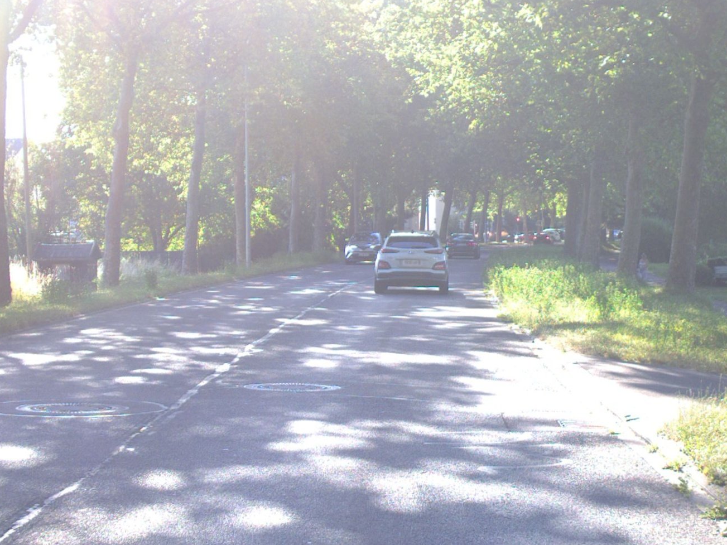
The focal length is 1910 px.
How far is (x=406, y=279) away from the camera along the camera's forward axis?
4588 cm

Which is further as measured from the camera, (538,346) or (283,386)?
(538,346)

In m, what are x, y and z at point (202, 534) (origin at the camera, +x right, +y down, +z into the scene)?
(-0.82, 1.32, 9.72)

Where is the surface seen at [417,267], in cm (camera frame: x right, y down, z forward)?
(129, -12, 4573)

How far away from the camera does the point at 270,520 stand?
1012cm

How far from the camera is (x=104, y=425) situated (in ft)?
49.5

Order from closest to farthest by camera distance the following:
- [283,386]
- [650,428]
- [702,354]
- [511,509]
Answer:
[511,509] → [650,428] → [283,386] → [702,354]

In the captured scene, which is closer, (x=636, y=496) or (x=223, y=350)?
(x=636, y=496)

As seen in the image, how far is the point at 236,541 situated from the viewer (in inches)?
376

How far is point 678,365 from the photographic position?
22.6 m

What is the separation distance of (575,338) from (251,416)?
9841 mm

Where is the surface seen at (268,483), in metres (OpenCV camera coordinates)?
(-0.58, 1.28, 11.69)

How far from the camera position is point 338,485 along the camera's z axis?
38.2 feet

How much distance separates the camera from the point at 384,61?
7407 centimetres

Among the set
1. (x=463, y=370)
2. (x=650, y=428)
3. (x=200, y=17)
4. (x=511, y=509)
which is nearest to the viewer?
(x=511, y=509)

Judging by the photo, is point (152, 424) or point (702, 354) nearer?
point (152, 424)

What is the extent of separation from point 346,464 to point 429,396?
5.28 meters

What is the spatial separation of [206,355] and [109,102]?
4023cm

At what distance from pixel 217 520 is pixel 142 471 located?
2.06m

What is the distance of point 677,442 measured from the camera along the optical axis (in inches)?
539

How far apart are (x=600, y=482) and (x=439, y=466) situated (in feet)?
4.13

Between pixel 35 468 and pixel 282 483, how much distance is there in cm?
172

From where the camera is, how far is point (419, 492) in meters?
11.5
